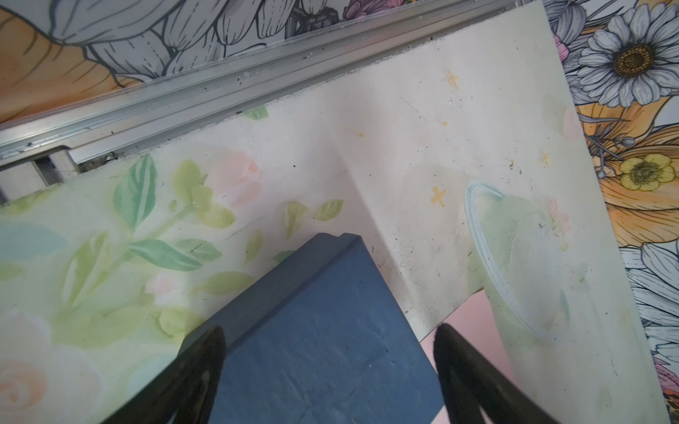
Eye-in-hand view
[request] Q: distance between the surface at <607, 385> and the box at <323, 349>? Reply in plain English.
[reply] About 0.560 m, straight-line.
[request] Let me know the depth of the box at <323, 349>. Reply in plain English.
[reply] Somewhere near 0.137 m.
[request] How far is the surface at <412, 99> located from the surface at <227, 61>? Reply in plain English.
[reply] Close to 0.196 m.
